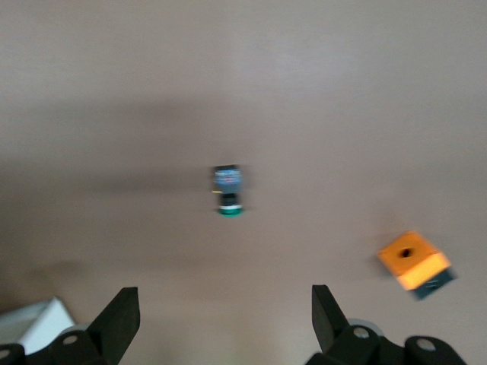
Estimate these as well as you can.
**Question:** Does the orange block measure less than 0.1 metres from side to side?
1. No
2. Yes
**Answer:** 2

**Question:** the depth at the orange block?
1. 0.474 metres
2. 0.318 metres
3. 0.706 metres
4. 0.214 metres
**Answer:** 1

